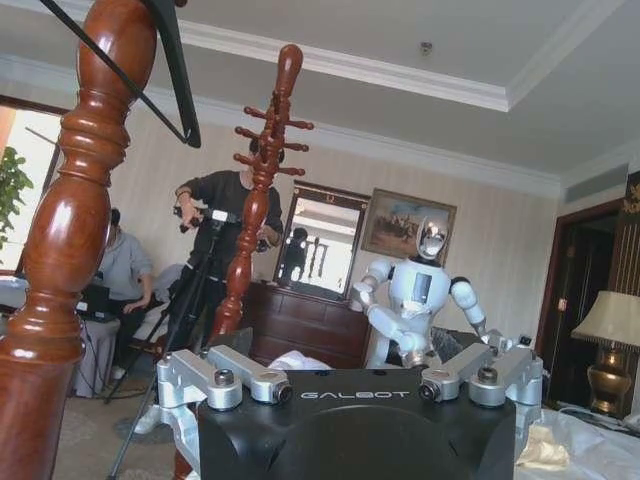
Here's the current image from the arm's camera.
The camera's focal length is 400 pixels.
Q1. What depth would a depth sensor at the camera report for the spot at pixel (327, 128) (meters)? A rough figure will do. Digits only.
A1. 3.9

Q2. From this vantage point, how far off is the spot at pixel (26, 216) (meters)? A rough figure will do. Digits only.
A2. 4.0

Q3. Is the spot at pixel (483, 235) out past 2 m from the camera? Answer yes or no.
A3. Yes

Q4. How far off is the spot at pixel (162, 99) from whoever took this picture (meters)? A rough figure will do. Digits only.
A4. 3.9

Q5. What is the distance between the camera and the spot at pixel (143, 192) (meters)? A rough figure will do. Digits only.
A5. 3.8

Q6. Need depth of the spot at pixel (88, 141) from the camera. [meters] A rough figure will do. Digits only.
A6. 0.5

Q7. Looking at this photo, what's the depth of the spot at pixel (607, 88) (meters)? A rough figure will do. Digits only.
A7. 2.4

